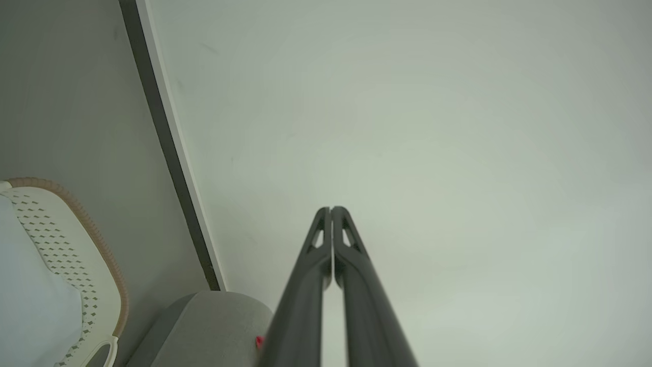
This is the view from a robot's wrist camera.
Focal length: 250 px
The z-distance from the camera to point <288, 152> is 69 centimetres.
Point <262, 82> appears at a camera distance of 60 centimetres.
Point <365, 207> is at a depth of 76 centimetres.
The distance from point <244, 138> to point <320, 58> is 28 centimetres.
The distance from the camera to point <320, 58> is 57 centimetres.
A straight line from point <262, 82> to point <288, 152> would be 19 centimetres long.
